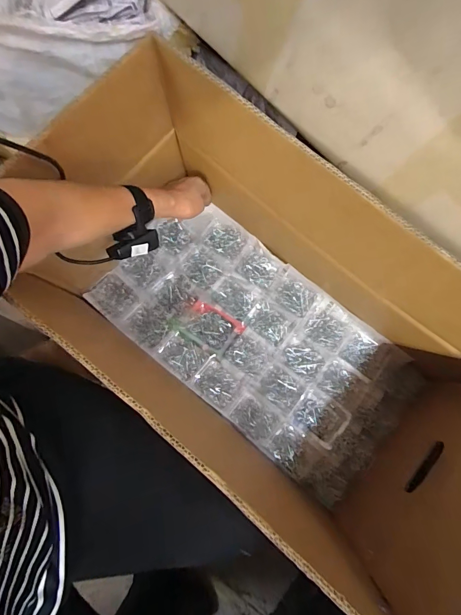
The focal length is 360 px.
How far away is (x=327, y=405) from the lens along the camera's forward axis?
0.636 m

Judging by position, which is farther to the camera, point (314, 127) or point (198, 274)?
point (198, 274)

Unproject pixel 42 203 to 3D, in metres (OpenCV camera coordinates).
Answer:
(-0.176, -0.099, 0.356)

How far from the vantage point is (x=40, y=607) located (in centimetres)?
36.3

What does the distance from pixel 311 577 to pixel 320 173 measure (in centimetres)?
37.1

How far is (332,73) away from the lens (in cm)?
31.9

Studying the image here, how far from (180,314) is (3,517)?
42.2 cm

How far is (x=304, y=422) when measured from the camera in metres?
0.631

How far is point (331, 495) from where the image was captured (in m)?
0.613

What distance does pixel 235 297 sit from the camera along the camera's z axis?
0.673 meters

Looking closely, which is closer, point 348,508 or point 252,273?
point 348,508

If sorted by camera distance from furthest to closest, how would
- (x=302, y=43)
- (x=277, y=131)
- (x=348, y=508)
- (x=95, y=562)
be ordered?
(x=348, y=508) → (x=95, y=562) → (x=277, y=131) → (x=302, y=43)

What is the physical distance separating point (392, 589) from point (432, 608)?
5.8 cm

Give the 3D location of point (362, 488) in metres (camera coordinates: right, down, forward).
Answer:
(0.218, 0.292, 0.572)

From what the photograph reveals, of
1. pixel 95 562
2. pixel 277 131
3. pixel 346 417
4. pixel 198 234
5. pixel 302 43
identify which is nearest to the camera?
pixel 302 43

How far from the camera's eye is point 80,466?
0.499m

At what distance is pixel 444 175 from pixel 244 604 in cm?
114.4

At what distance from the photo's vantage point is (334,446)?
63.2 centimetres

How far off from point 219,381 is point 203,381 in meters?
0.029

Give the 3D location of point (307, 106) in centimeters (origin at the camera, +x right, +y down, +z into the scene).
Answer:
(8.2, -20.6, 36.3)

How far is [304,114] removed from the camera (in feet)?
1.221

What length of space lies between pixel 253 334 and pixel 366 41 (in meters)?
0.472

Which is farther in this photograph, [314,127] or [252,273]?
[252,273]
